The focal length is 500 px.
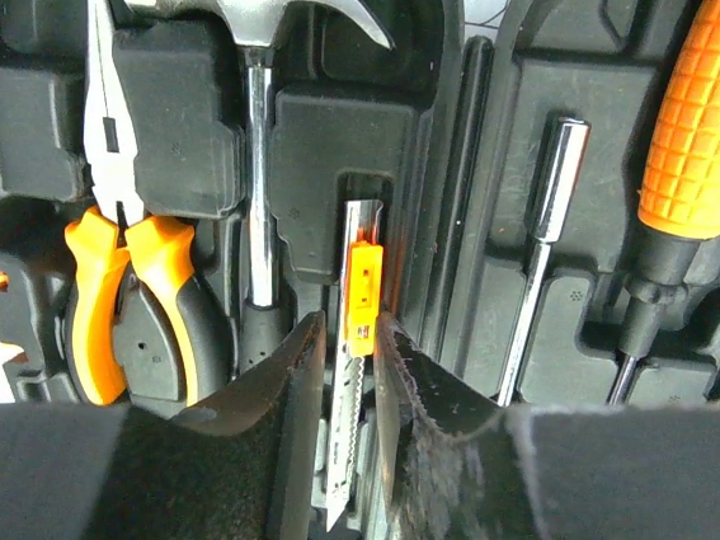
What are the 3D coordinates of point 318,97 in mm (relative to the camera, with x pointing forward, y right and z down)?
(132, -11, -46)

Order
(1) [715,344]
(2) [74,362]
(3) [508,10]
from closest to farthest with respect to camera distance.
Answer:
1. (3) [508,10]
2. (1) [715,344]
3. (2) [74,362]

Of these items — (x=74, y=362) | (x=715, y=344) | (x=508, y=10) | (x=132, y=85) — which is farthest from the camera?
(x=74, y=362)

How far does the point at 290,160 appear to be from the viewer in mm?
140

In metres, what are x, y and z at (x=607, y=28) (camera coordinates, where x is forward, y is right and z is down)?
(0.133, 0.067, -0.065)

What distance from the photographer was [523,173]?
0.142m

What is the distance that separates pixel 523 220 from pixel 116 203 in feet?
0.414

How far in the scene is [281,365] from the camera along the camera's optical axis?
0.330 feet

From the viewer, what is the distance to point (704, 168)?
12.4 cm

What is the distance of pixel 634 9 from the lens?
0.131 meters

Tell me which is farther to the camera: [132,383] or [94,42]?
[132,383]

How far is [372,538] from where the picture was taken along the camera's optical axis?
0.652 feet

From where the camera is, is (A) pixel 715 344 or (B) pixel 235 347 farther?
(B) pixel 235 347

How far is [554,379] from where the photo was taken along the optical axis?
164 mm

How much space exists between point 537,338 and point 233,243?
0.342 feet

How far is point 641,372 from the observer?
158mm

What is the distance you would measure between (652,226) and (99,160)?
0.536 feet

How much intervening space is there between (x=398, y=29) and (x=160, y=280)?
0.106m

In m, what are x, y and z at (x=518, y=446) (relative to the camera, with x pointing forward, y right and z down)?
(0.033, 0.010, 0.012)

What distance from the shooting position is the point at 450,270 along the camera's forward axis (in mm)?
145

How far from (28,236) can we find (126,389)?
0.230 feet

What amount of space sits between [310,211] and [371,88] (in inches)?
1.52
